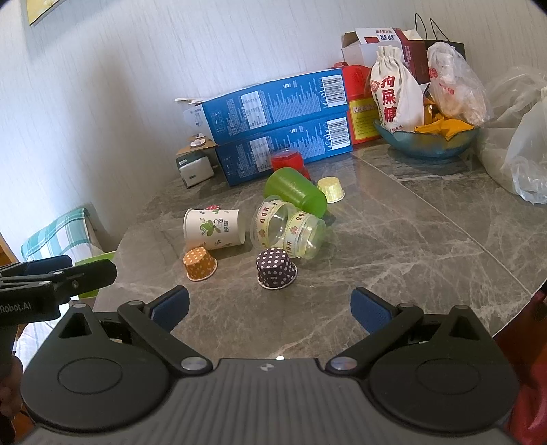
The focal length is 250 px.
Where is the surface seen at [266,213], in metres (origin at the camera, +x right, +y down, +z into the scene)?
(-0.004, -0.016, 0.313)

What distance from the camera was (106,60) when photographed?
21.64 inches

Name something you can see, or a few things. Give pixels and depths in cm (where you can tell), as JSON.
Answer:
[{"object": "grey marble table", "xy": [393, 240], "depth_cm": 30.4}, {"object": "green cup", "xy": [296, 193], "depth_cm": 35.3}, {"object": "clear plastic cup", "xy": [287, 230]}, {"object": "small yellow cup", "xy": [331, 189]}, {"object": "purple dotted cup", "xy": [276, 269], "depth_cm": 28.6}]

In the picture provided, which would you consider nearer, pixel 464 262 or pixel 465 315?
pixel 465 315

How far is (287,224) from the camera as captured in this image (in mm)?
301

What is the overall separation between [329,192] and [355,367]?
37.6 centimetres

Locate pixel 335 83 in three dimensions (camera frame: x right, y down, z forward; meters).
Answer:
(0.144, -0.317, 0.487)

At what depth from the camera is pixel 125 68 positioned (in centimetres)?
58.4

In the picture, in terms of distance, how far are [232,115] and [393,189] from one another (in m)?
0.346

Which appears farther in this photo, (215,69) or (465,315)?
(215,69)

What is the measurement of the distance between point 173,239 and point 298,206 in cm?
25.6

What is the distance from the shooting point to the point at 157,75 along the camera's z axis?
62.3cm

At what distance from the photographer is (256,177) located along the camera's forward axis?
1.918ft

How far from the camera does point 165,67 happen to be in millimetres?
615

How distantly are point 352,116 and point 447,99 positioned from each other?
0.792 ft

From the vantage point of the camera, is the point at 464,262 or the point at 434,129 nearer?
the point at 464,262

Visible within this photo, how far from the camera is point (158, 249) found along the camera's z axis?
1.480 ft

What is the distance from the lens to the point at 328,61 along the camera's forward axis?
688 mm
